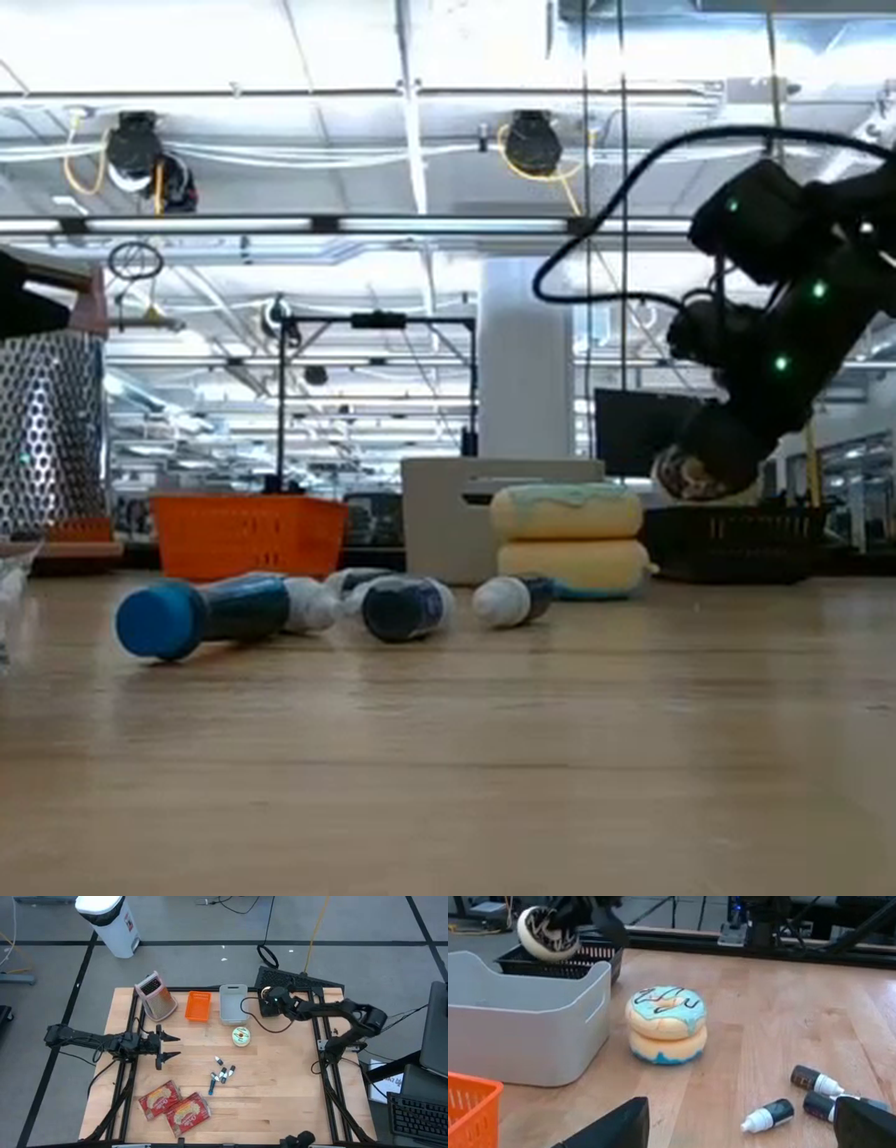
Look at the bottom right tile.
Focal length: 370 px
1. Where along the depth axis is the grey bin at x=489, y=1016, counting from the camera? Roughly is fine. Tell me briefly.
Looks like 333 mm.
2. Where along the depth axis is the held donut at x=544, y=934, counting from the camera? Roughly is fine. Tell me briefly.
Looks like 486 mm.
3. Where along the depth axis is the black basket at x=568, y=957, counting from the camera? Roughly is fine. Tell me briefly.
Looks like 513 mm.
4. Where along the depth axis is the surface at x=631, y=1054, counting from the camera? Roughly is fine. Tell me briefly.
Looks like 405 mm.
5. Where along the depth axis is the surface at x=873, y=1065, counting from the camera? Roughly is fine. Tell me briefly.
Looks like 379 mm.
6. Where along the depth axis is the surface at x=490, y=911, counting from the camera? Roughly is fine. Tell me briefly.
Looks like 4415 mm.
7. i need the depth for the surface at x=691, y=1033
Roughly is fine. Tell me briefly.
Maybe 369 mm.
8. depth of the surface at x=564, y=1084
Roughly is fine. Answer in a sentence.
The depth is 359 mm.
